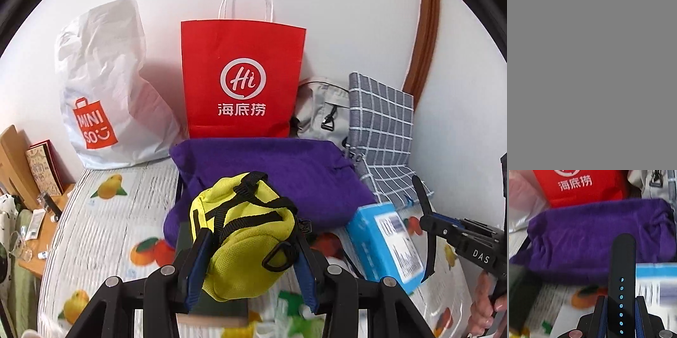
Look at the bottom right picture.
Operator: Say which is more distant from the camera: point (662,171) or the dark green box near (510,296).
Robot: point (662,171)
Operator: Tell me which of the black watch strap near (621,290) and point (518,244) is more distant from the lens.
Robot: point (518,244)
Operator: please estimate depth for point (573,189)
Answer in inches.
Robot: 17.1in
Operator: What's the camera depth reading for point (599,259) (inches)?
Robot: 13.1in
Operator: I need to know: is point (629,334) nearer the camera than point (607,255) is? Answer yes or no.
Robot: yes
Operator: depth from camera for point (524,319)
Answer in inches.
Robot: 11.6in
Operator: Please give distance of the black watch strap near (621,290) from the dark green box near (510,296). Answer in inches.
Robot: 9.2in
